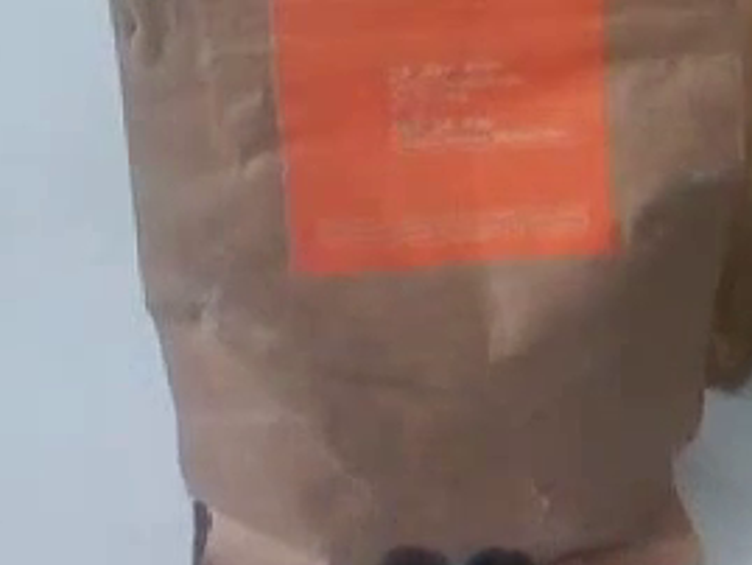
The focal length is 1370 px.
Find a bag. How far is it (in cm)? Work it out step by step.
Pixel: (431, 79)
Edges: (145, 263), (733, 190)
Size in pixels = sqrt((733 - 145)^2 + (263 - 190)^2) = 593 px
Actual size: about 12.3 cm
Depth = focal length * actual size / size in pixels = 1370 * 12.3 / 593 = 28.4 cm
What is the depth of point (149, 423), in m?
0.388
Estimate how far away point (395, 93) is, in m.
0.275
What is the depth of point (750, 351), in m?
0.401
